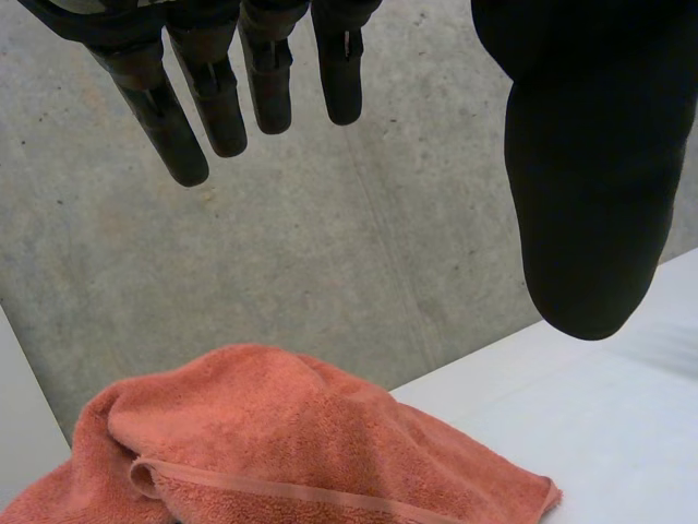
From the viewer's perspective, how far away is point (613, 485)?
37.2 cm

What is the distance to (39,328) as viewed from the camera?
2.027 ft

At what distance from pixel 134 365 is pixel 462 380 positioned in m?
0.51

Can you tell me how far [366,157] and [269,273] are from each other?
247mm

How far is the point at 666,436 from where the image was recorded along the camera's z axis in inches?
15.94

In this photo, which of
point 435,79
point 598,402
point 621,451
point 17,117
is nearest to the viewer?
point 621,451

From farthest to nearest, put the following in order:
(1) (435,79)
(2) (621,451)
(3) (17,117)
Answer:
(1) (435,79)
(3) (17,117)
(2) (621,451)

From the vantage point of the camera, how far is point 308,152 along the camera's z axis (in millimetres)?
685

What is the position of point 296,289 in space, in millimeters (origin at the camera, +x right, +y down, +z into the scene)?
(-87, 39, 693)

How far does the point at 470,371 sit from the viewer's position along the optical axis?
691 mm

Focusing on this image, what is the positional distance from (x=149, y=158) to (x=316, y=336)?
37.5 cm

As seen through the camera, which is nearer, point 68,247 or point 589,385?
point 589,385

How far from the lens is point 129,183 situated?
0.63m

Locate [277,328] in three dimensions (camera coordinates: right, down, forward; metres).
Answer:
(-0.117, 0.100, 0.691)

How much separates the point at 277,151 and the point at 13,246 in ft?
1.32

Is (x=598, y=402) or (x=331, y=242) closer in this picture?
(x=598, y=402)

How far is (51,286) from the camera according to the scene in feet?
2.03

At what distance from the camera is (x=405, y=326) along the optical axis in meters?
0.74

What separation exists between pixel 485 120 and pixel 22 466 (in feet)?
2.81

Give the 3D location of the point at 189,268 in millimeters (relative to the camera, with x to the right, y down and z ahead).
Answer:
(-247, 4, 657)

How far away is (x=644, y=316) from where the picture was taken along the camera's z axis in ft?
2.14

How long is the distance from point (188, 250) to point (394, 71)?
1.452 ft
